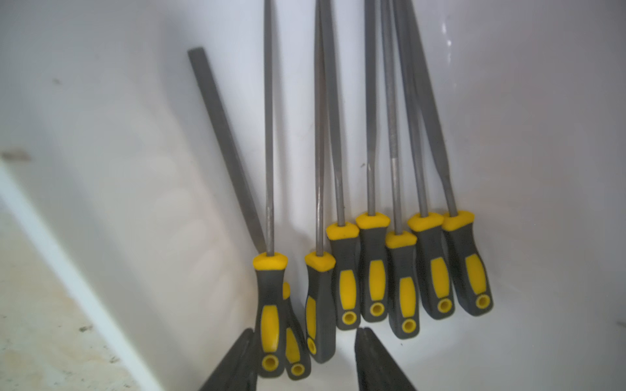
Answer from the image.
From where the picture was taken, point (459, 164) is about 4.4 inches away.
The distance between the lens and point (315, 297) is 4.5 inches.
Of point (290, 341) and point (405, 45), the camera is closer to point (405, 45).
